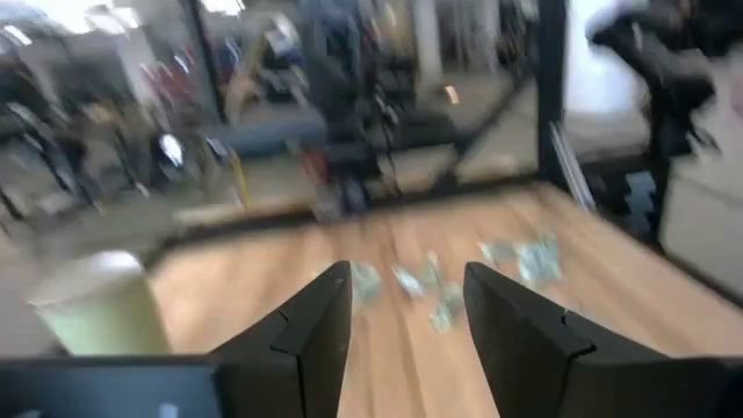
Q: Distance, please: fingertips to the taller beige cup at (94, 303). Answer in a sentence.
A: The gap between the jaw tips and the taller beige cup at (94, 303) is about 0.372 m.
